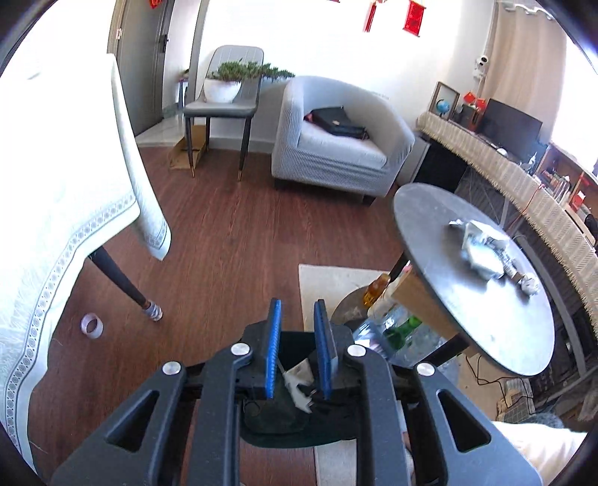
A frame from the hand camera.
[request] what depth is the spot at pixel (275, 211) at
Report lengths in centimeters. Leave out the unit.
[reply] 114.6
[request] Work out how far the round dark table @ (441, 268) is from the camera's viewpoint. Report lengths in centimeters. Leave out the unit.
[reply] 26.3
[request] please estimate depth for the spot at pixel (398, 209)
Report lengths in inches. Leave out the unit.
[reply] 13.6
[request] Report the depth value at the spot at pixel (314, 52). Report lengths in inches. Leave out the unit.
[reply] 44.2
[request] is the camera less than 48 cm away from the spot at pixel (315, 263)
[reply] no
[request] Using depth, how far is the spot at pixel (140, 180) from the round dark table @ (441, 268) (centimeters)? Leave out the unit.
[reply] 50.1
